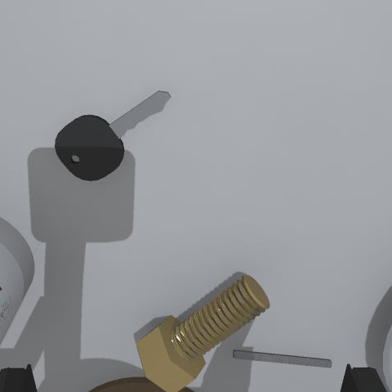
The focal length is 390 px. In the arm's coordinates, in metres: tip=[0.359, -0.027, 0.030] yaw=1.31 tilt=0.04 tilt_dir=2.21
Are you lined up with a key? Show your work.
Key: at (101, 140)
Going straight down, the gripper lands at: (186, 229)
Gap right in the image ≈ -0.037 m
Gap up in the image ≈ 0.046 m
Image right, in the arm's axes = (cos(yaw), sin(yaw)) = (cos(1.31), sin(1.31)) = (0.258, 0.966)
Image up, in the arm's axes = (-sin(yaw), cos(yaw)) = (-0.966, 0.258)
Move = gap right × image right + gap up × image up = -0.037 × (0.258, 0.966) + 0.046 × (-0.966, 0.258) = (-0.054, -0.024) m
Target = tip + move = (0.359, -0.027) + (-0.054, -0.024) = (0.305, -0.051) m
Length of the move = √((-0.054)² + (-0.024)²) = 0.059 m
Lined up (within 0.02 m)? 0.059 ≥ 0.02, so no
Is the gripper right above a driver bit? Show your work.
Driver bit: at (281, 359)
Going straight down, the gripper lands at: (186, 229)
Gap right in the image ≈ 0.055 m
Gap up in the image ≈ -0.084 m
Image right, in the arm's axes = (cos(yaw), sin(yaw)) = (cos(1.31), sin(1.31)) = (0.258, 0.966)
Image up, in the arm's axes = (-sin(yaw), cos(yaw)) = (-0.966, 0.258)
Move = gap right × image right + gap up × image up = 0.055 × (0.258, 0.966) + (-0.084) × (-0.966, 0.258) = (0.095, 0.031) m
Target = tip + move = (0.359, -0.027) + (0.095, 0.031) = (0.454, 0.004) m
Length of the move = √(0.095² + 0.031²) = 0.100 m
Lined up (within 0.02 m)? 0.100 ≥ 0.02, so no
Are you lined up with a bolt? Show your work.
Bolt: at (198, 335)
Going straight down, the gripper lands at: (186, 229)
Gap right in the image ≈ 0.005 m
Gap up in the image ≈ -0.047 m
Image right, in the arm's axes = (cos(yaw), sin(yaw)) = (cos(1.31), sin(1.31)) = (0.258, 0.966)
Image up, in the arm's axes = (-sin(yaw), cos(yaw)) = (-0.966, 0.258)
Move = gap right × image right + gap up × image up = 0.005 × (0.258, 0.966) + (-0.047) × (-0.966, 0.258) = (0.047, -0.007) m
Target = tip + move = (0.359, -0.027) + (0.047, -0.007) = (0.406, -0.034) m
Length of the move = √(0.047² + (-0.007)²) = 0.048 m
Lined up (within 0.02 m)? 0.048 ≥ 0.02, so no
